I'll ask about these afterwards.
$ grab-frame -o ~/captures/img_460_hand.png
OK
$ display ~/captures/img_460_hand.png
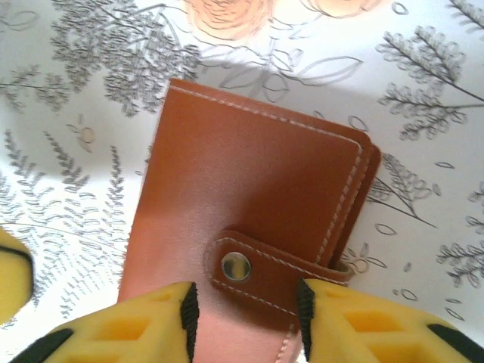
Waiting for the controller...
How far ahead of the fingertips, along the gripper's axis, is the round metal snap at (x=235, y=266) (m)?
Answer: 0.006 m
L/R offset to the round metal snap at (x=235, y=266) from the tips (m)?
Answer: left: 0.004 m
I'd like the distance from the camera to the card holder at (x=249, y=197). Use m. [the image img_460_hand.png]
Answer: 0.096 m
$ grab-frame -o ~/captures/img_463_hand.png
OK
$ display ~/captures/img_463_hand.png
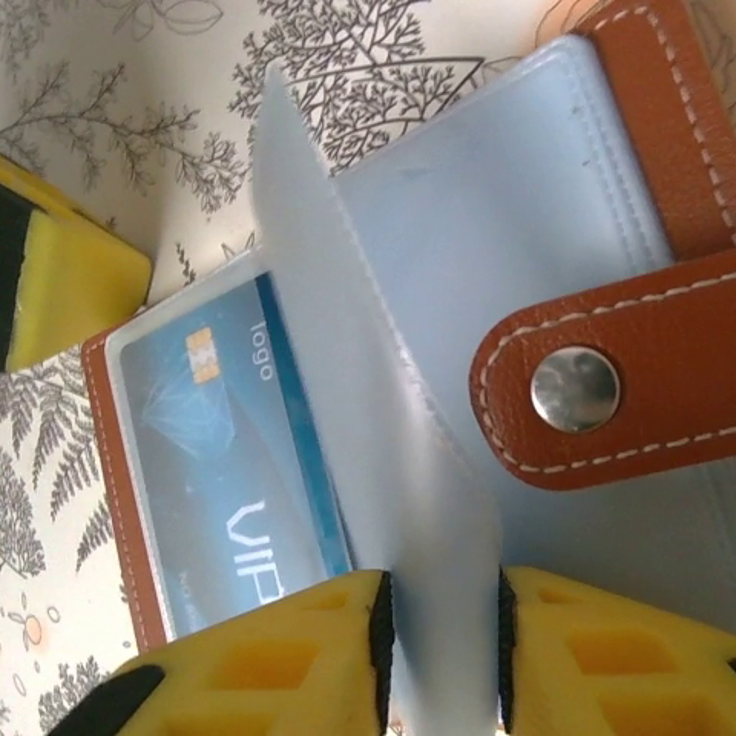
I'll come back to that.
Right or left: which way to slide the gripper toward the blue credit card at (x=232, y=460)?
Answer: left
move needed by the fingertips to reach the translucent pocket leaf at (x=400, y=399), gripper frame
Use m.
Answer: left: 0.007 m, up: 0.025 m, forward: 0.018 m
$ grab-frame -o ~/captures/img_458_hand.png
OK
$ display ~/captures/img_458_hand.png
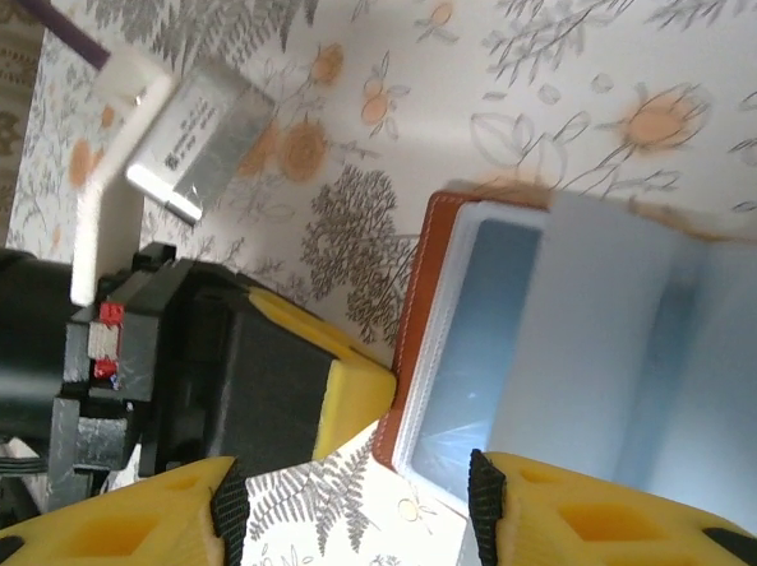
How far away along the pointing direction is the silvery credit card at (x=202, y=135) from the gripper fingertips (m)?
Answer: 0.067 m
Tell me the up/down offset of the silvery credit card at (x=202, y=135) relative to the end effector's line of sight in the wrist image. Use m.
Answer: up: 0.053 m
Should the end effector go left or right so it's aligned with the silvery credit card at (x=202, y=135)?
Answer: left
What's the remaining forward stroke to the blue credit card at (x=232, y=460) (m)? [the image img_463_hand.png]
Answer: 0.036 m
